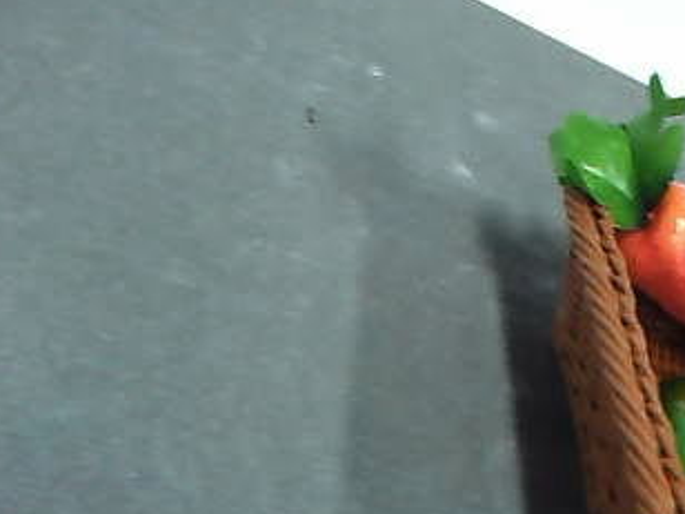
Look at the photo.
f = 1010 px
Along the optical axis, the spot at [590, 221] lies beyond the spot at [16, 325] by 5 cm.
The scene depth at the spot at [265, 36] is 53 cm.
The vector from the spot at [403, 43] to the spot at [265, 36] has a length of 11 cm.
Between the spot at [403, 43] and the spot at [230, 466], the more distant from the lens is the spot at [403, 43].
